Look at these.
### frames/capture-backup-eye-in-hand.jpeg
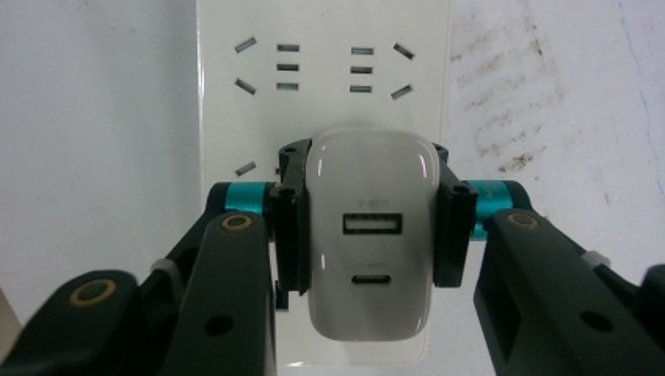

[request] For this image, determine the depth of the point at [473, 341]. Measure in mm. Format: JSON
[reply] {"result_mm": 166}
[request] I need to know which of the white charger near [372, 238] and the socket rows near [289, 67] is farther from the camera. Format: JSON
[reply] {"result": "socket rows"}
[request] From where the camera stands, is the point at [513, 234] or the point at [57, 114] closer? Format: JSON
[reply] {"result": "point at [513, 234]"}
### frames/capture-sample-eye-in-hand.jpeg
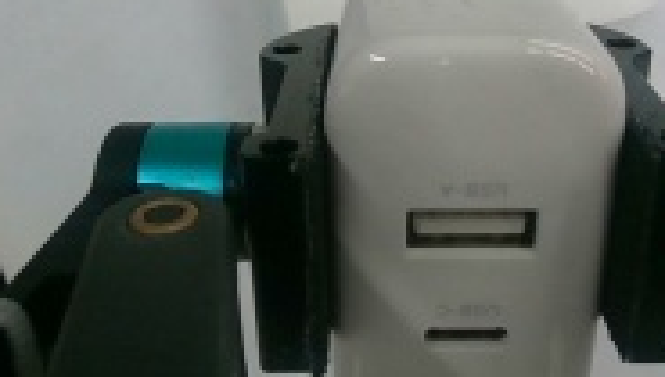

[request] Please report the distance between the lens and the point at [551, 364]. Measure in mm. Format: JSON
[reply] {"result_mm": 100}
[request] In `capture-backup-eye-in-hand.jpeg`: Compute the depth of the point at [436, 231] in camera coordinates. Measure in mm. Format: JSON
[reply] {"result_mm": 90}
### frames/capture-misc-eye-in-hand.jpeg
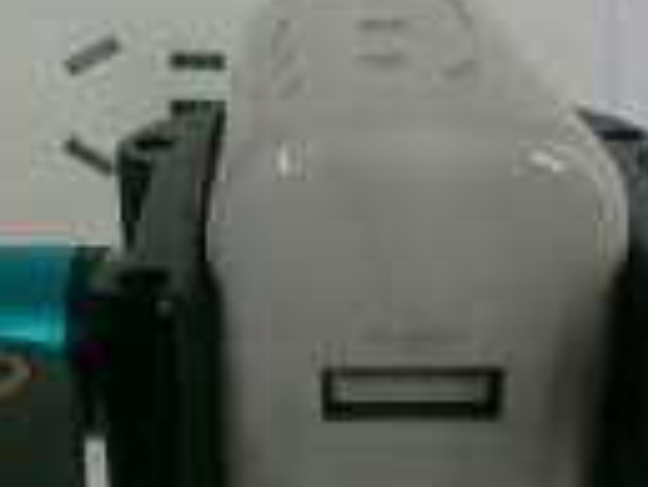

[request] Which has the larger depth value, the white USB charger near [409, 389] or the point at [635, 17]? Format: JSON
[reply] {"result": "point at [635, 17]"}
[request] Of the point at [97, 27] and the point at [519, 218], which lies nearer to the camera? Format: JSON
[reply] {"result": "point at [519, 218]"}
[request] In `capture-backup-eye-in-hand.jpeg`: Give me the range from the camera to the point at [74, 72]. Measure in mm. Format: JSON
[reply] {"result_mm": 141}
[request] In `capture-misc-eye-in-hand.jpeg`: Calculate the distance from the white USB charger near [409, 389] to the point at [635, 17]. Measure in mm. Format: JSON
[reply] {"result_mm": 115}
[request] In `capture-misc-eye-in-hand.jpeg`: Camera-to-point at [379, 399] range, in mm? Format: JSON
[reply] {"result_mm": 89}
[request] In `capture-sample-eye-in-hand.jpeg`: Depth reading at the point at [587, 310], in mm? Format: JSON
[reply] {"result_mm": 97}
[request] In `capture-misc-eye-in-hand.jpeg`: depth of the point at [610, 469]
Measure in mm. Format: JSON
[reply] {"result_mm": 94}
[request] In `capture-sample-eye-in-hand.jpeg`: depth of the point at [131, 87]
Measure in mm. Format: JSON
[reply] {"result_mm": 218}
